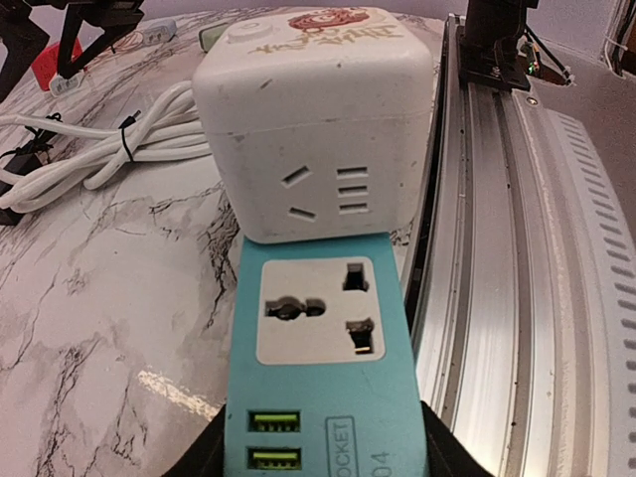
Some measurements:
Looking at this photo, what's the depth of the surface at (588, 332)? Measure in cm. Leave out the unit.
11.1
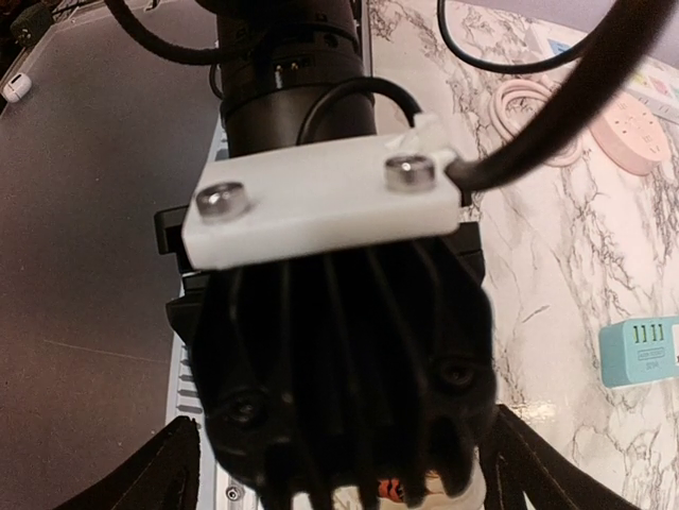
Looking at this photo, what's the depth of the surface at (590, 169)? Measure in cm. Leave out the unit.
28.9
